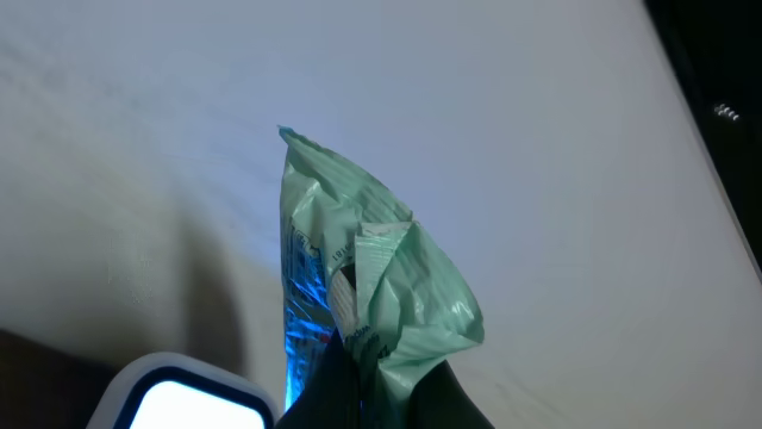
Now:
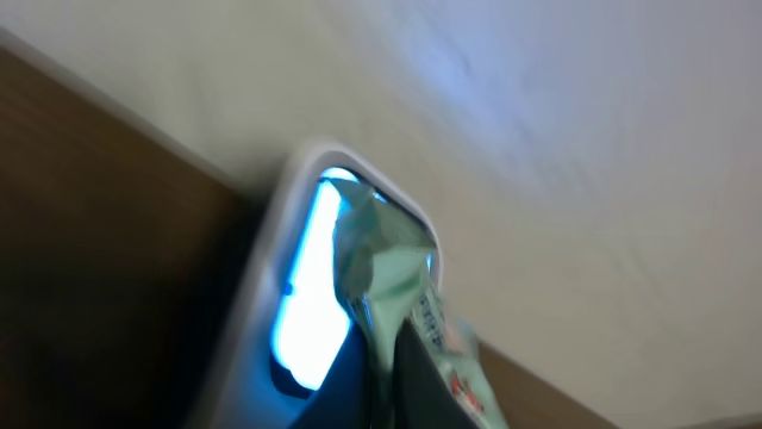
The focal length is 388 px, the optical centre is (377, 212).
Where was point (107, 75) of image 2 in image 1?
out of view
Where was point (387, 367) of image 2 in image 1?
on the gripper
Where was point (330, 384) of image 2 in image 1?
on the gripper
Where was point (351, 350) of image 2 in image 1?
on the gripper
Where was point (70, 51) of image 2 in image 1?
out of view
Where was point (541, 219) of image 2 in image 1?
hidden
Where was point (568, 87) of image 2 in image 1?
hidden
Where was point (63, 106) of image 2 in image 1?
out of view
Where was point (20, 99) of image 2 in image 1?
out of view
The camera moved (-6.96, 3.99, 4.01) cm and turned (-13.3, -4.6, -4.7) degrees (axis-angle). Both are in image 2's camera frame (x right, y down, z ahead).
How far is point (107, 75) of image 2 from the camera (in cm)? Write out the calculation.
Same point in image 1: out of view, so can't triangulate
Depth ≈ 21.7 cm
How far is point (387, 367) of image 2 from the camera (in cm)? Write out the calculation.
Same point in image 1: it moves with the camera, so can't triangulate
Depth ≈ 7.3 cm
